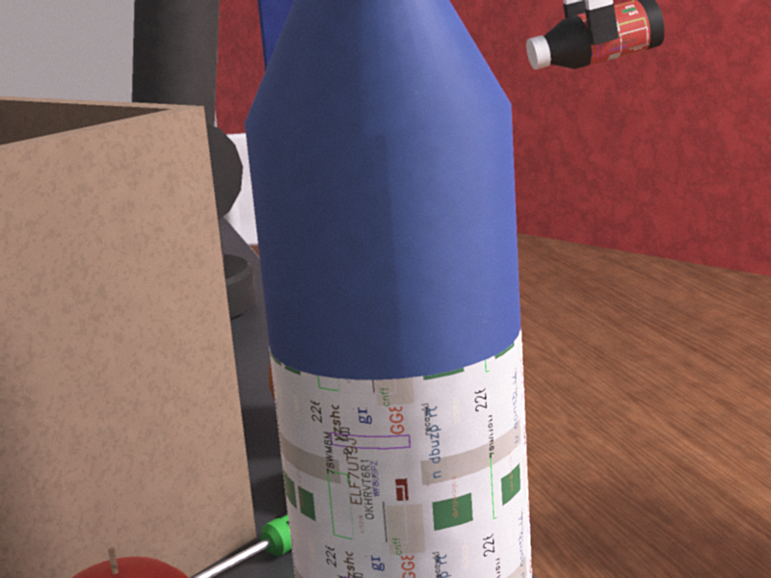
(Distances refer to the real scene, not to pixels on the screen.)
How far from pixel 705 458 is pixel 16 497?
7.586 ft

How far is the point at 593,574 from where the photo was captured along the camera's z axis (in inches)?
85.40

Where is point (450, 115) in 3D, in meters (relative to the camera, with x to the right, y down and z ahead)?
(0.019, -0.052, 0.345)

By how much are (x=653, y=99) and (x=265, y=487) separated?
355.2 cm

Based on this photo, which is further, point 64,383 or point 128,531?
point 128,531

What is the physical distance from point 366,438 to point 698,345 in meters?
3.029

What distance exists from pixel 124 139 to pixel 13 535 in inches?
6.74

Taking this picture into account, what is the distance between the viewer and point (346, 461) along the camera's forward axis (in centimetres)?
37.4

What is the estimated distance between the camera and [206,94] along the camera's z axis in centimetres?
89.6

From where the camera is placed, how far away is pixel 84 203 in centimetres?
47.8

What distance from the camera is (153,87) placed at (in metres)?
0.880

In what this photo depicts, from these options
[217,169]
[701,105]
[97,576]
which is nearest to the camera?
[97,576]

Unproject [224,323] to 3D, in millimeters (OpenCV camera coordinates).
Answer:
(-77, 16, 549)

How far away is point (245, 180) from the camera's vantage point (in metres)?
2.129

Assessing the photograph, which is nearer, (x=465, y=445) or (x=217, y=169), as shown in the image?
(x=465, y=445)

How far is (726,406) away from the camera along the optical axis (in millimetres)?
2852

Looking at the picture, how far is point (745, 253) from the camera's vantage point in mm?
3858

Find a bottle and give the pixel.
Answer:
[575,39]
